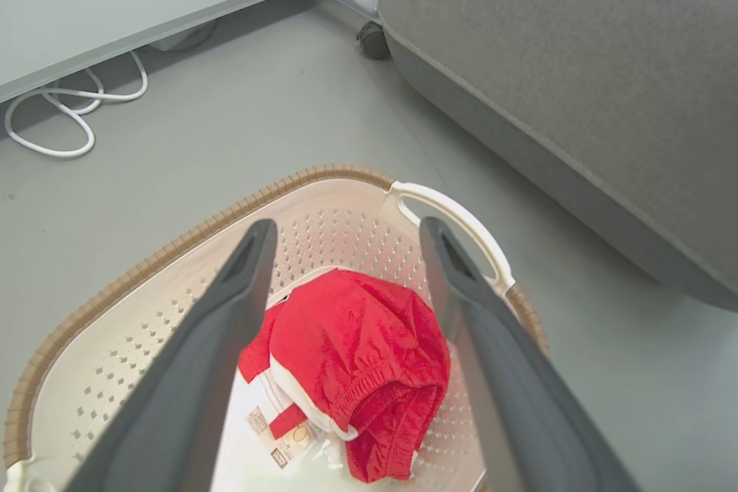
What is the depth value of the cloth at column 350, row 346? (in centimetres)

29.4

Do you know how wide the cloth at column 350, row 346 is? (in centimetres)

15.4

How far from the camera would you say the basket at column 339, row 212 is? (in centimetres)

33.2

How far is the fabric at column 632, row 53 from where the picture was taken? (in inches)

11.3

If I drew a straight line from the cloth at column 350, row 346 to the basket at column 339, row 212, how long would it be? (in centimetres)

11.1

